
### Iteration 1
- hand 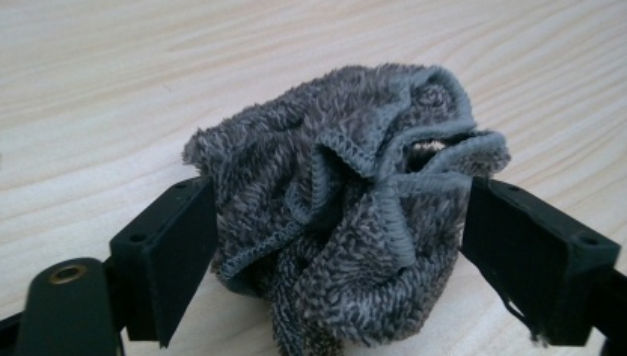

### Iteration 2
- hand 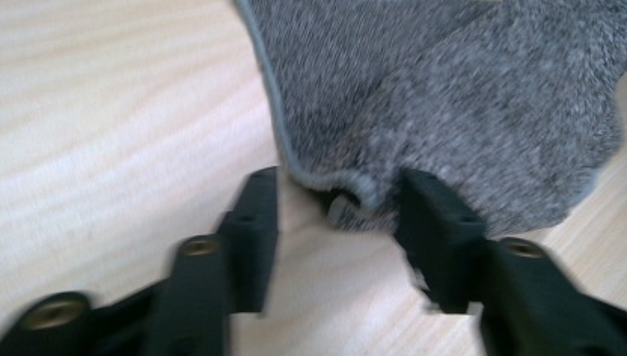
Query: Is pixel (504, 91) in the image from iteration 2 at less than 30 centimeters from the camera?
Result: Yes
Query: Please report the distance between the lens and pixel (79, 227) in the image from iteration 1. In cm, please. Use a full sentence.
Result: Pixel (79, 227) in the image from iteration 1 is at a depth of 14.0 centimeters.
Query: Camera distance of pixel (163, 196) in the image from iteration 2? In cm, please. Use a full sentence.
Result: From the lens, pixel (163, 196) in the image from iteration 2 is about 13.8 centimeters away.
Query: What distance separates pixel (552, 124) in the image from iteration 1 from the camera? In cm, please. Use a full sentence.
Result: Pixel (552, 124) in the image from iteration 1 is at a depth of 19.4 centimeters.
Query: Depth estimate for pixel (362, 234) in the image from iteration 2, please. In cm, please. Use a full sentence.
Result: Measured from the camera, pixel (362, 234) in the image from iteration 2 is 15.5 centimeters away.
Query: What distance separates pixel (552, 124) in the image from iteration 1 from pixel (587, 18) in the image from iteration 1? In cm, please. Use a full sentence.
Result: The Euclidean distance from pixel (552, 124) in the image from iteration 1 to pixel (587, 18) in the image from iteration 1 measures 11.3 centimeters.
